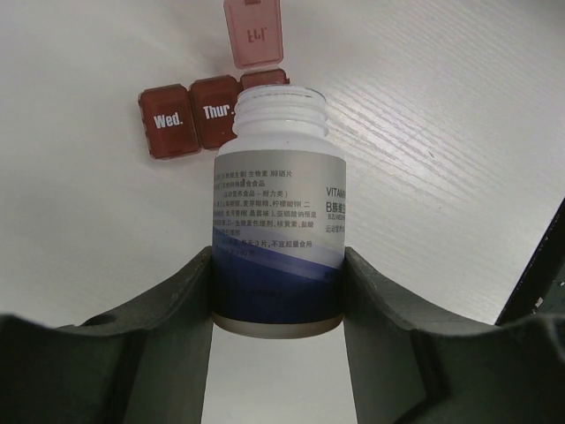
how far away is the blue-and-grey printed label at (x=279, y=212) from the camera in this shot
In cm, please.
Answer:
11.1
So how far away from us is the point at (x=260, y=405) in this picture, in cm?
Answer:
23.1
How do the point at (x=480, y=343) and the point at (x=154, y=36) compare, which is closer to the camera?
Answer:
point at (x=480, y=343)
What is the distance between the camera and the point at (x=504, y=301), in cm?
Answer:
24.1
